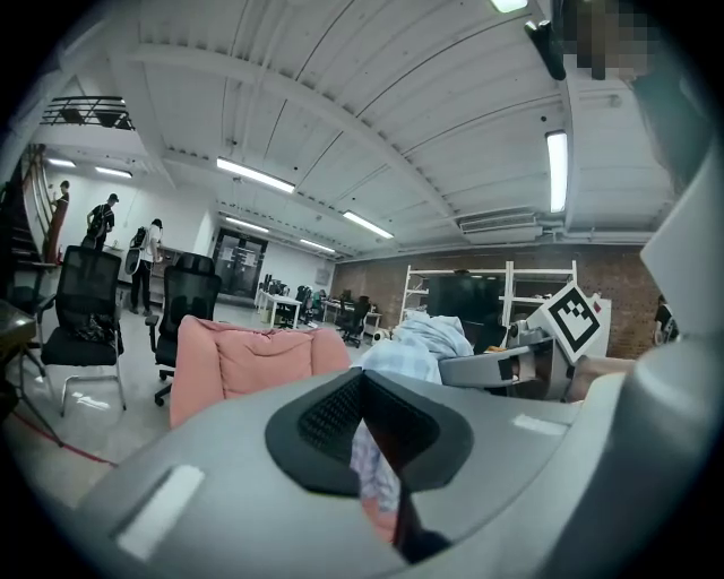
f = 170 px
From the camera's viewpoint, the closer of pixel (312,356) and pixel (489,192) is pixel (312,356).
In terms of distance to the camera, between pixel (510,310) and pixel (410,281) the larger belongs to pixel (410,281).
Along the depth axis, pixel (421,226) lies beyond pixel (284,178) by 0.99 m.
The straight-line distance between pixel (312,356) and pixel (410,281) is 3.71 m.
Along the camera's viewing axis, pixel (398,339) is 0.18 m out.
The actual distance between pixel (421,226) and pixel (284,178) is close to 3.05 m.
